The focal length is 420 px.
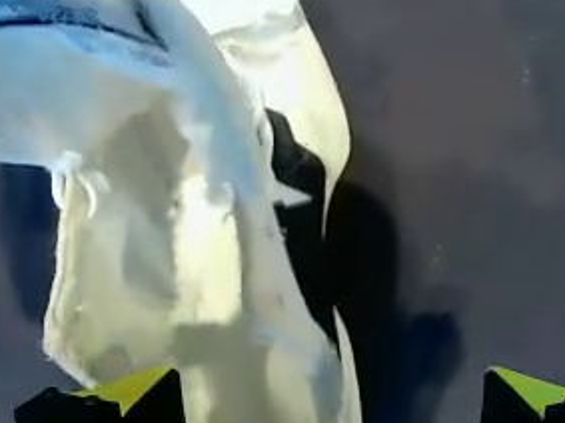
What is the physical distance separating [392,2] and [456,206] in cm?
11.3

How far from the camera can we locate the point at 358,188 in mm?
202

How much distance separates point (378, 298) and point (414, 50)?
12.8cm

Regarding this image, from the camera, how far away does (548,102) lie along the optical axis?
0.190 m

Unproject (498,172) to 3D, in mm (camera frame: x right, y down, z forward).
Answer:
(109, -21, 194)

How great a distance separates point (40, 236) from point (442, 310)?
0.229 meters

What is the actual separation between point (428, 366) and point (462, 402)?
0.031 m

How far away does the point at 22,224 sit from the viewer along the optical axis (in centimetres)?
22.2

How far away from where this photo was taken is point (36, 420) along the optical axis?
0.071 meters

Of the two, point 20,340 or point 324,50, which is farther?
point 20,340

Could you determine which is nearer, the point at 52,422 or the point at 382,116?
the point at 52,422

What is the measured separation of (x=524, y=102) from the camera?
0.192 meters

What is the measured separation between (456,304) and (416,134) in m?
0.089

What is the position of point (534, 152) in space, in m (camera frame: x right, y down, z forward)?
(0.131, -0.032, 0.192)

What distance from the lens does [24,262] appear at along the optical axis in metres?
0.223

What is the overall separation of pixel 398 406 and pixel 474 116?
15.8cm

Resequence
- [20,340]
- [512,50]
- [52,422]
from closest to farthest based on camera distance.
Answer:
[52,422], [512,50], [20,340]

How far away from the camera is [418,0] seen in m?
0.197

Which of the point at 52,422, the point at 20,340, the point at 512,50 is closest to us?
the point at 52,422

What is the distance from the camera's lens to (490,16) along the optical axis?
19.3 cm

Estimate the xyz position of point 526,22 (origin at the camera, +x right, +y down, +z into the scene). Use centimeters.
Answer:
(13.3, -10.8, 19.0)

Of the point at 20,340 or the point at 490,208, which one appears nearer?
the point at 490,208

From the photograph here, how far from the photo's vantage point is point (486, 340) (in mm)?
195
